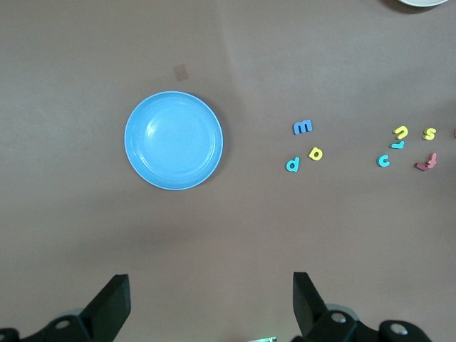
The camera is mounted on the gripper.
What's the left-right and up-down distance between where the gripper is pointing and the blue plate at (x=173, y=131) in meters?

0.106 m to the left; 0.114 m up

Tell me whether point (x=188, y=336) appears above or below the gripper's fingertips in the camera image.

Below

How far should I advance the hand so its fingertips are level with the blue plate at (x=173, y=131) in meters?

About 0.412 m

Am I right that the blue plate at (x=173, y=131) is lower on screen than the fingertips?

No

